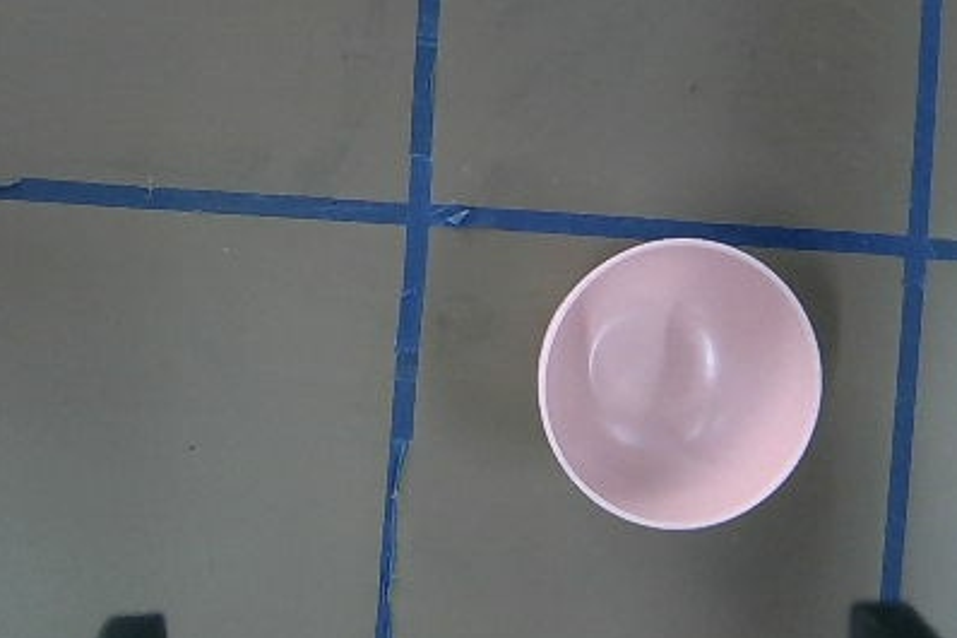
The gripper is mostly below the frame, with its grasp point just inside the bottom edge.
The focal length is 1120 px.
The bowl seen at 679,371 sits 50.8 cm from the camera.
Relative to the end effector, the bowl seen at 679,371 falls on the right.
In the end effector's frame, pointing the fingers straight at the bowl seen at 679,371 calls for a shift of 10.3 cm right and 4.2 cm down.
